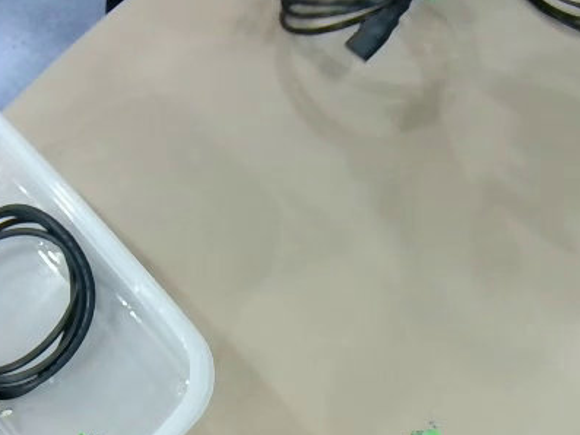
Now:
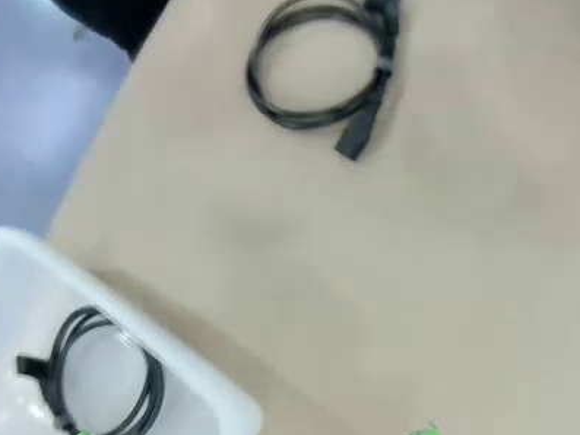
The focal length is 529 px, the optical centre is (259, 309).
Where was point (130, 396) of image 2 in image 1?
[39, 328]
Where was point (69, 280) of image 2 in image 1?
[21, 154]
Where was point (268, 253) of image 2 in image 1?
[251, 203]
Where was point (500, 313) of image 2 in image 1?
[494, 331]
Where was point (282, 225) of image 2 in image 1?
[276, 179]
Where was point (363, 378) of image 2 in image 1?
[332, 368]
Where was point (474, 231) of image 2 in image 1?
[481, 241]
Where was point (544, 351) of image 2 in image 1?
[530, 380]
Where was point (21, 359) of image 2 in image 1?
out of view
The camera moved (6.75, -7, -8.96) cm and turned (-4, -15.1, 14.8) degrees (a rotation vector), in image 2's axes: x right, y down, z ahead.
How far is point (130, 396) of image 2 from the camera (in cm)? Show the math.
In image 1: (39, 328)
Lens distortion: too large to triangulate
Depth ≈ 52.6 cm
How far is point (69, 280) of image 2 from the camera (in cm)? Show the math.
In image 1: (21, 154)
Lens distortion: too large to triangulate
Depth ≈ 44.1 cm
